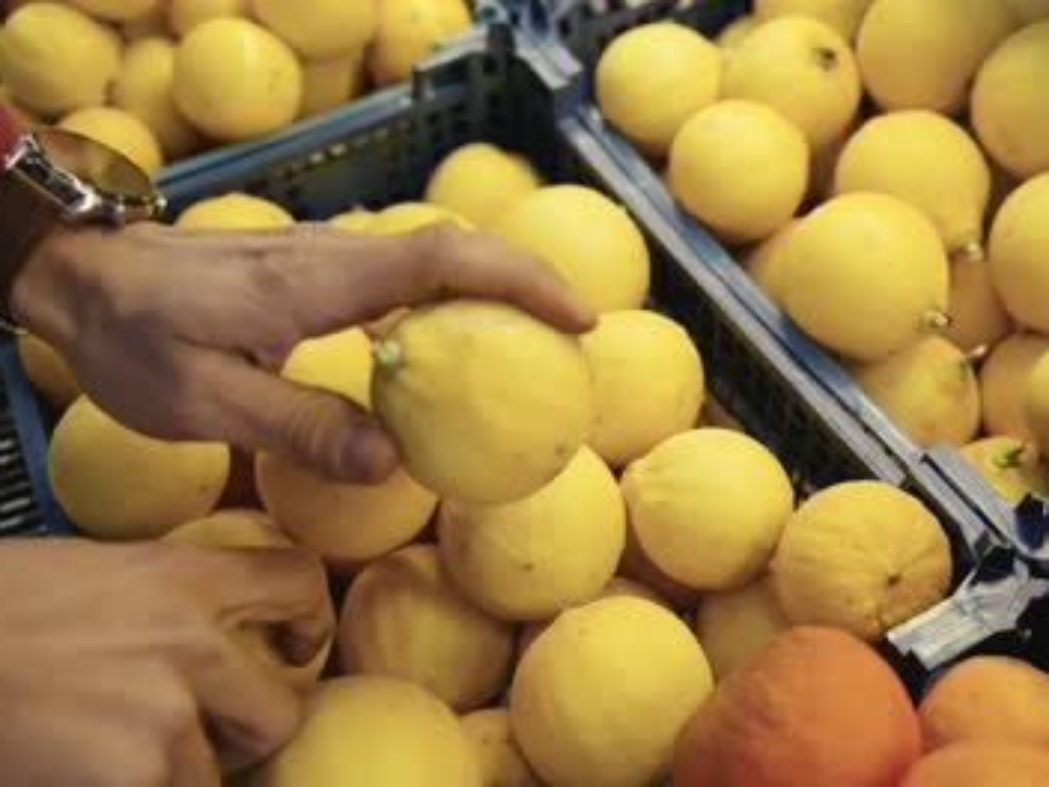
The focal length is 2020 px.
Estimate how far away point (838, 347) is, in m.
0.80
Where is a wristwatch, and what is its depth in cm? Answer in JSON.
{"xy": [40, 207], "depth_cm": 68.8}
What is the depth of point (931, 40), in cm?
85.5
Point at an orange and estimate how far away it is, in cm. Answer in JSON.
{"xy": [1008, 708], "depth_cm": 64.5}
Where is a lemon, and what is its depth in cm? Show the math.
Pixel: (537, 544)
Endpoints: (454, 579), (621, 508)
Size in pixels = √((621 - 454)² + (579 - 508)²) = 181 px
Real size ≈ 6.4 cm
Depth = focal length · real size / size in pixels = 2020 · 6.4 / 181 = 71.4 cm
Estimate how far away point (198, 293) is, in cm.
64.9
